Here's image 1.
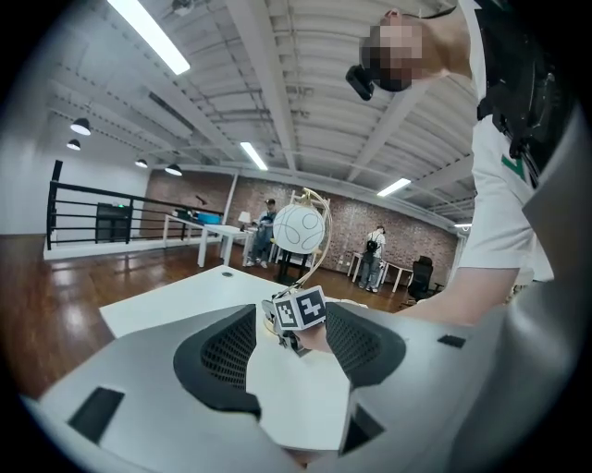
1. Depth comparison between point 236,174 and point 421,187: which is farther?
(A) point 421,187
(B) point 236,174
(B)
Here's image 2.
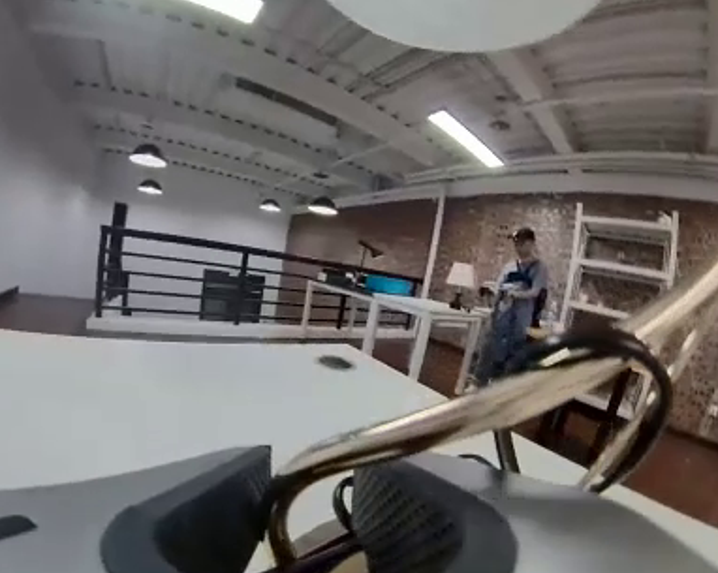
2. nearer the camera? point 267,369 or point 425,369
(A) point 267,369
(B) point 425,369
(A)
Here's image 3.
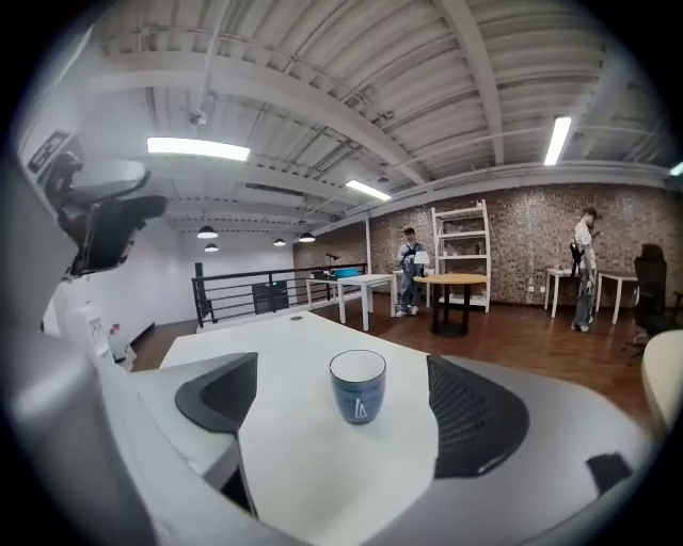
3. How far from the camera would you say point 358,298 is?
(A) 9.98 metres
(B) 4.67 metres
(B)
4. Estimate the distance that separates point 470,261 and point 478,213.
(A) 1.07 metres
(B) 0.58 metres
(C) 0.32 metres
(A)
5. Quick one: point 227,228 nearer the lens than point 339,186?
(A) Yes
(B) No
(B)
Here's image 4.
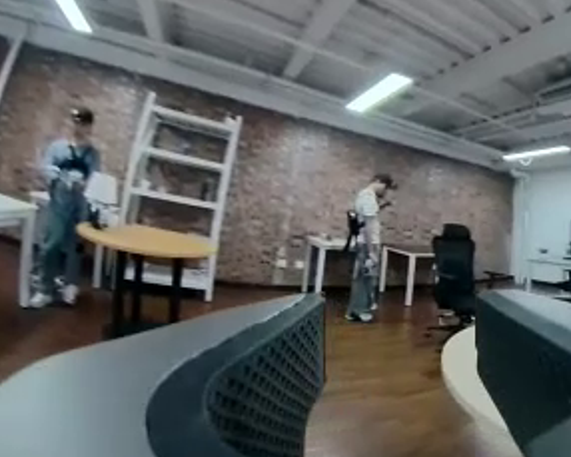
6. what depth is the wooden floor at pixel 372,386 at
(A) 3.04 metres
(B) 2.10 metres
(B)
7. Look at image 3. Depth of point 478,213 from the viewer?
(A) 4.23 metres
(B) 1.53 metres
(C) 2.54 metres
(C)
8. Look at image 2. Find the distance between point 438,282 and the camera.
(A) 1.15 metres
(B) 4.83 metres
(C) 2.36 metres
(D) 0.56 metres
(B)
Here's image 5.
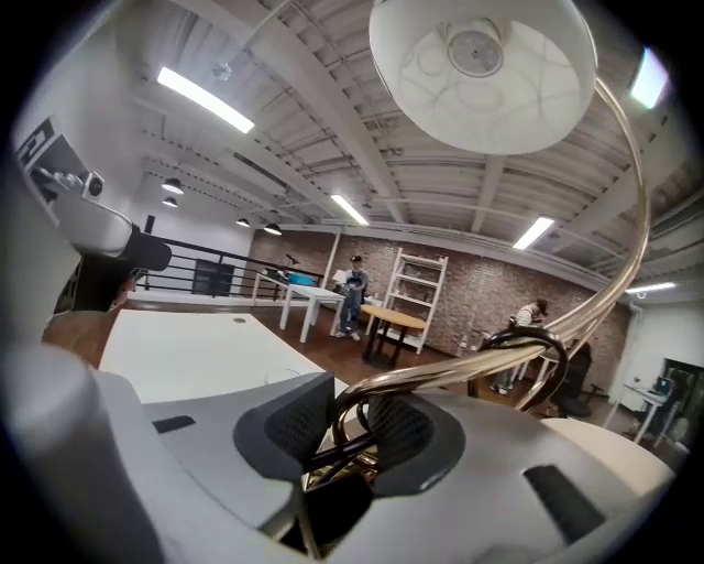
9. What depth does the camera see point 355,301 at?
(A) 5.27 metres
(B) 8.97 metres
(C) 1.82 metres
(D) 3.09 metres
(D)
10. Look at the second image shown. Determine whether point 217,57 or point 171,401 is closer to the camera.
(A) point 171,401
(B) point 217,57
(A)
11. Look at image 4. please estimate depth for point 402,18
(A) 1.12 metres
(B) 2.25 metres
(B)
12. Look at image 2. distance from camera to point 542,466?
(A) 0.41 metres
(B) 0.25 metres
(B)
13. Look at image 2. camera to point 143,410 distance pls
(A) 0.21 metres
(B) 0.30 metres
(A)
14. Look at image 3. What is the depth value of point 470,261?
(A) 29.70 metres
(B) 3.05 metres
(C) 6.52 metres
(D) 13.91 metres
(B)
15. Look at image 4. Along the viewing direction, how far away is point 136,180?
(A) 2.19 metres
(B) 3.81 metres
(B)
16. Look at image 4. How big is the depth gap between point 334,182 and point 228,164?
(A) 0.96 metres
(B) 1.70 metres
(A)
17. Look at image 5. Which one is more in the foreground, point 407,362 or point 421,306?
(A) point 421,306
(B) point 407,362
(B)
